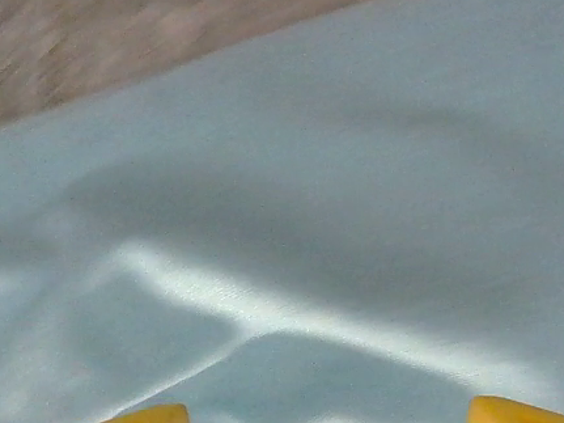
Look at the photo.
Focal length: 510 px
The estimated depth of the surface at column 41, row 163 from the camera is 22 cm.
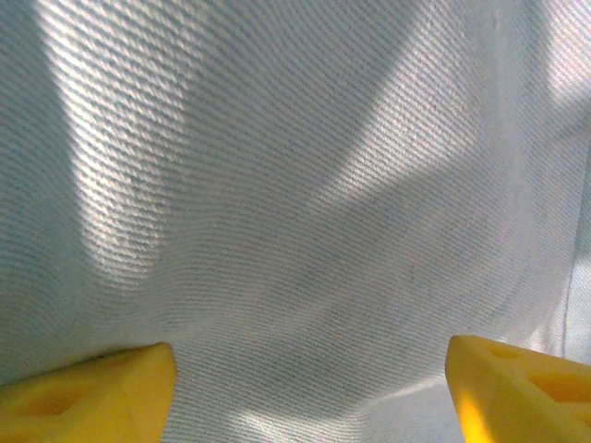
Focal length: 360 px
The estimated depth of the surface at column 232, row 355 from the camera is 9 cm.
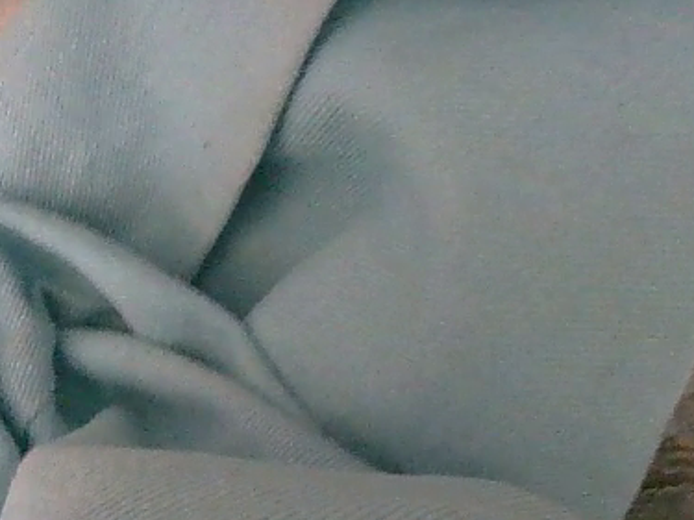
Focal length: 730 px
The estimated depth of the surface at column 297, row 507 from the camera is 9 cm.
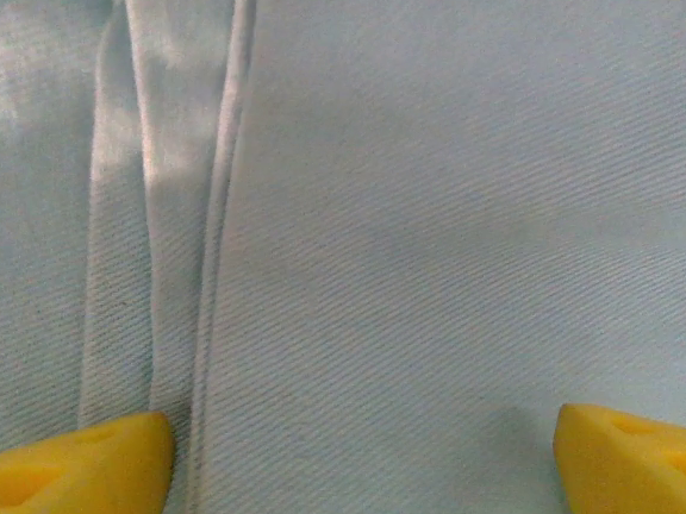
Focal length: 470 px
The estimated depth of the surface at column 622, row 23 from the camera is 11 cm.
